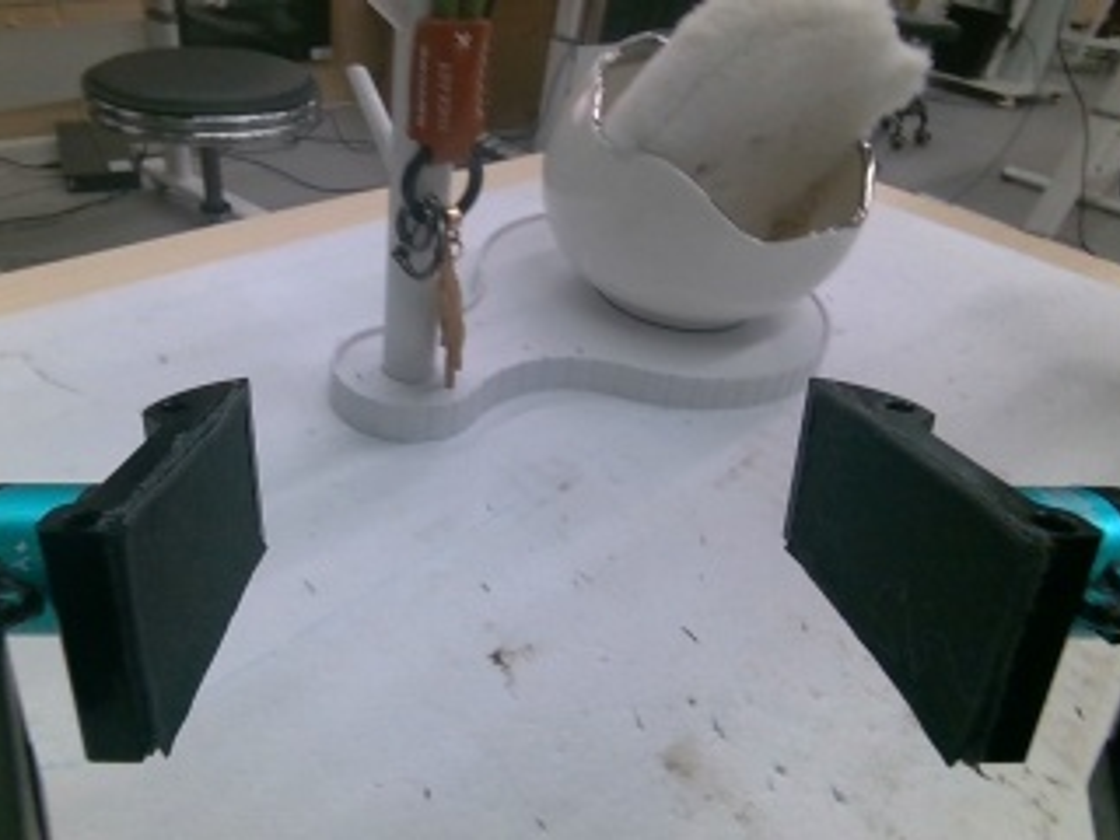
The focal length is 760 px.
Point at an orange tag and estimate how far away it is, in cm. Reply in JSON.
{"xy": [449, 43], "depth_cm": 20.3}
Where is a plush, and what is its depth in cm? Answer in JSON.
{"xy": [775, 78], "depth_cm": 26.0}
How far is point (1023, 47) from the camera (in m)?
3.457
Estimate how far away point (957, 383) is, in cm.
34.9
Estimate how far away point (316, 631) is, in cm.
20.6
